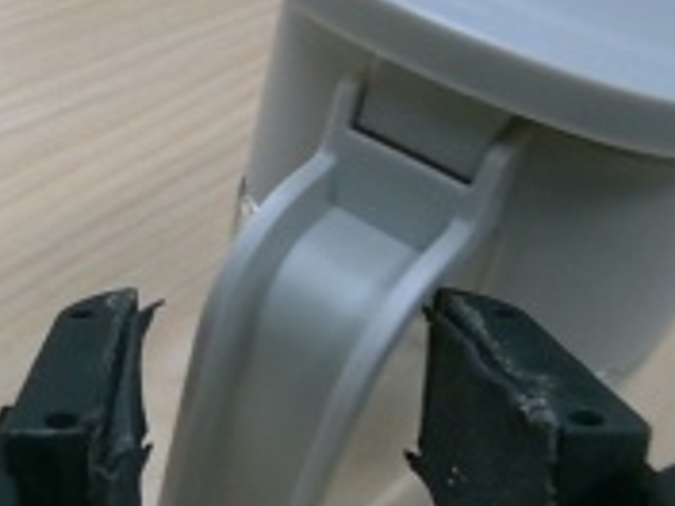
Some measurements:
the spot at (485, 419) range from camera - 0.085 metres
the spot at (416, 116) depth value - 0.101 metres
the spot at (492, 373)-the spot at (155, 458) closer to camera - the spot at (492, 373)
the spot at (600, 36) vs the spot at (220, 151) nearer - the spot at (600, 36)
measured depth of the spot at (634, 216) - 0.105 metres
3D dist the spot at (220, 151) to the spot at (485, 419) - 0.196 metres
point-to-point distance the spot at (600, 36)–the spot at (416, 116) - 0.021 metres
